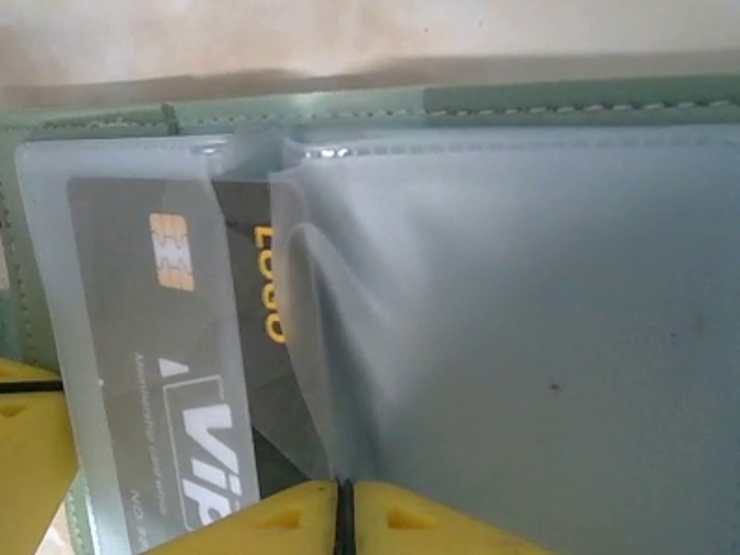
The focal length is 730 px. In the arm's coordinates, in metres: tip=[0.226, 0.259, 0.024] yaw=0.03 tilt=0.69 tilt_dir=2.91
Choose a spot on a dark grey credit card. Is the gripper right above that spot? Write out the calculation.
Dark grey credit card: at (149, 348)
Spot straight below the gripper: (391, 484)
Error right in the picture ≈ -0.043 m
Error up in the picture ≈ 0.010 m
Picture right, in the arm's axes = (cos(yaw), sin(yaw)) = (cos(0.03), sin(0.03)) = (1.000, 0.030)
Picture up, in the arm's axes = (-sin(yaw), cos(yaw)) = (-0.030, 1.000)
Move = error right × picture right + error up × picture up = -0.043 × (1.000, 0.030) + 0.010 × (-0.030, 1.000) = (-0.043, 0.009) m
Goal = tip + move = (0.226, 0.259) + (-0.043, 0.009) = (0.183, 0.268) m
Distance to move = √((-0.043)² + 0.009²) = 0.044 m
Lined up (within 0.02 m)? 0.044 ≥ 0.02, so no
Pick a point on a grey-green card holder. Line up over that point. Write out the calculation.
Grey-green card holder: at (492, 97)
Spot straight below the gripper: (391, 484)
Error right in the picture ≈ 0.010 m
Error up in the picture ≈ 0.052 m
Picture right, in the arm's axes = (cos(yaw), sin(yaw)) = (cos(0.03), sin(0.03)) = (1.000, 0.030)
Picture up, in the arm's axes = (-sin(yaw), cos(yaw)) = (-0.030, 1.000)
Move = error right × picture right + error up × picture up = 0.010 × (1.000, 0.030) + 0.052 × (-0.030, 1.000) = (0.008, 0.052) m
Goal = tip + move = (0.226, 0.259) + (0.008, 0.052) = (0.234, 0.311) m
Distance to move = √(0.008² + 0.052²) = 0.053 m
Lined up before the move (within 0.02 m)? 0.053 ≥ 0.02, so no
